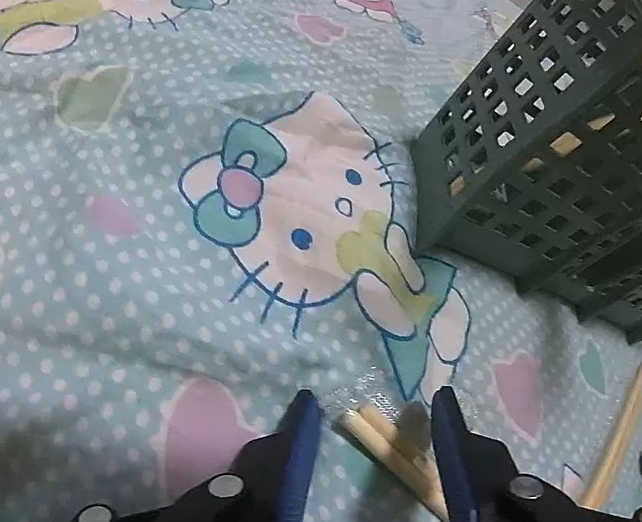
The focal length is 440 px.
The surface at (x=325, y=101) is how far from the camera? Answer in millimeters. around 175 mm
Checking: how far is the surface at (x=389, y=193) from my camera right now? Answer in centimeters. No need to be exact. around 17 cm
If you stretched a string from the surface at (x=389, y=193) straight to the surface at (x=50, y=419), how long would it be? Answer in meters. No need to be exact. around 0.14 m
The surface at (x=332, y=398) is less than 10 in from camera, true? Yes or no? yes
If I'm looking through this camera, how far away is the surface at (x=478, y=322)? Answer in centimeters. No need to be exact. around 16 cm
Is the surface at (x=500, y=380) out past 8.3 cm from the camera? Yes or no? yes
